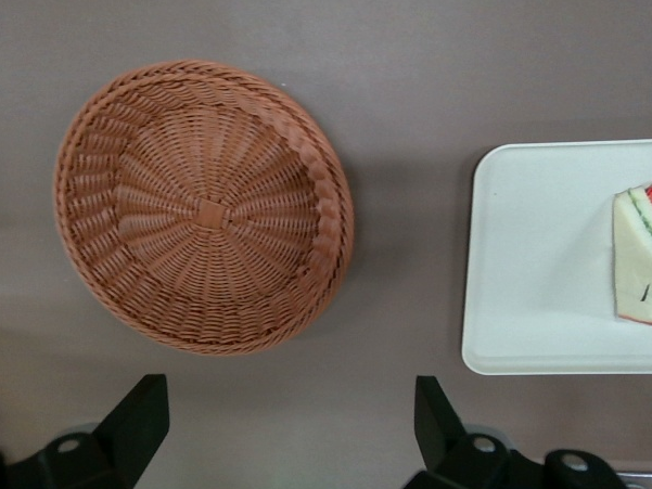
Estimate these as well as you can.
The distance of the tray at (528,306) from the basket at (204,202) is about 37.3 centimeters.
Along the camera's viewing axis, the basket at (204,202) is 43.9 centimeters out.
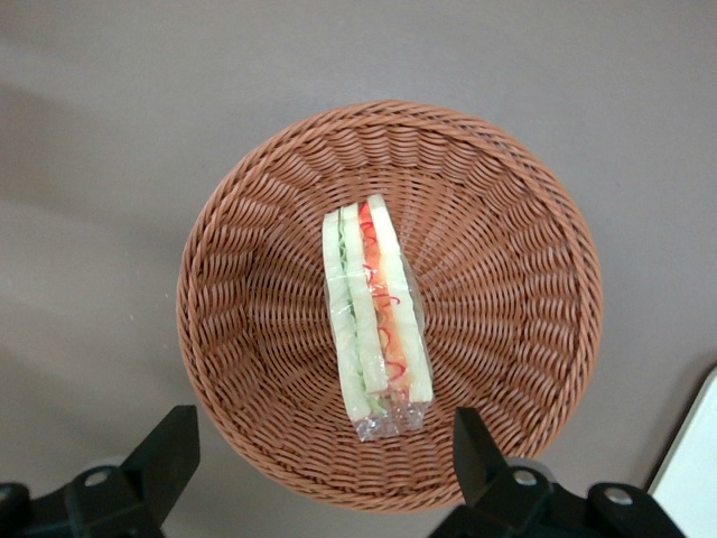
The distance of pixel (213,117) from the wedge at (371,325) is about 20.7 centimeters.
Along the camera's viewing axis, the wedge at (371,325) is 24.7 centimeters out.
